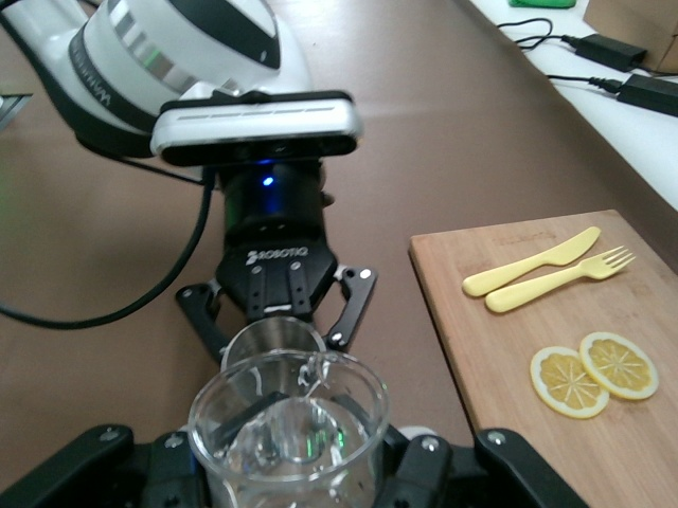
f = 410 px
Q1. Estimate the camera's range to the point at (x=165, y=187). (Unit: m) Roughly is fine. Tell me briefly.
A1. The point at (x=165, y=187) has a depth from the camera of 0.54 metres.

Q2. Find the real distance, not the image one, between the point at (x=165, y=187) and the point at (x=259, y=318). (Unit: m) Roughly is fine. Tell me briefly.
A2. The point at (x=259, y=318) lies at a distance from the point at (x=165, y=187) of about 0.41 metres.

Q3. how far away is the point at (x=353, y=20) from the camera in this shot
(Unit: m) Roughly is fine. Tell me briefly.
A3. The range from the camera to the point at (x=353, y=20) is 0.94 metres.

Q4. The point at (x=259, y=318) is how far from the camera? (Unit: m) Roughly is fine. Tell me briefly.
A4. The estimated depth of the point at (x=259, y=318) from the camera is 0.20 metres.

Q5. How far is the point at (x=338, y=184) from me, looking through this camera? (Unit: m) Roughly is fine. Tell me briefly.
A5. The z-distance from the camera to the point at (x=338, y=184) is 0.53 metres.

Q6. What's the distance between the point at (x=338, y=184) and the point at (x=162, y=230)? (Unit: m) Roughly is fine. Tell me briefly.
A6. Measured point to point, the point at (x=338, y=184) and the point at (x=162, y=230) are 0.22 metres apart.

